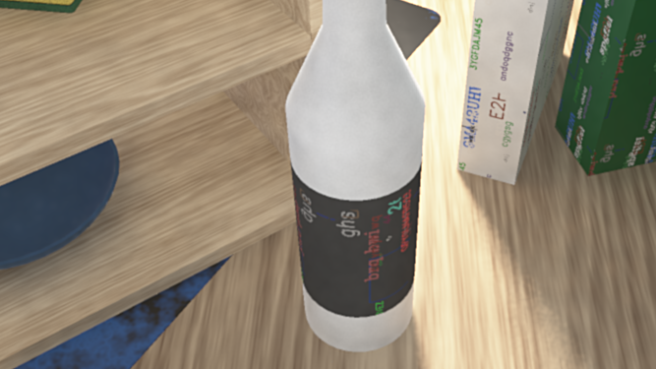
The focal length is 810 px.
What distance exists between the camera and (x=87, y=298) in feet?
1.874

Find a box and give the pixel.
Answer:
[650, 50]

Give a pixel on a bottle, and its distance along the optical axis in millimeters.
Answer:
[356, 153], 416 millimeters

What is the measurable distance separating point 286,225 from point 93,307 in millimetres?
152

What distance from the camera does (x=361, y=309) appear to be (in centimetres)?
51.4

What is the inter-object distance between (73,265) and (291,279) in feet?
0.512

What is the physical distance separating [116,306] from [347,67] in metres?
0.273

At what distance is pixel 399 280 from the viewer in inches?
20.04

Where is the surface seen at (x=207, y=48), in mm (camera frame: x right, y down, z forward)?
(-76, -86, 516)

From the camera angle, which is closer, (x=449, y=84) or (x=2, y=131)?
(x=2, y=131)

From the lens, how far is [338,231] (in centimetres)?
46.2

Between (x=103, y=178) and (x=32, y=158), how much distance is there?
169 millimetres

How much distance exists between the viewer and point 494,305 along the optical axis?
57.1 centimetres

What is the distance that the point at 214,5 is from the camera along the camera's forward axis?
1.803 feet

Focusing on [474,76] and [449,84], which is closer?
[474,76]

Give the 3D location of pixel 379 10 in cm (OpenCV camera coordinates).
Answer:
(2.4, -8.3, 38.7)

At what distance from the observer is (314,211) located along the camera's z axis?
1.513 feet

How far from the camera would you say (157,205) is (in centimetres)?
63.0
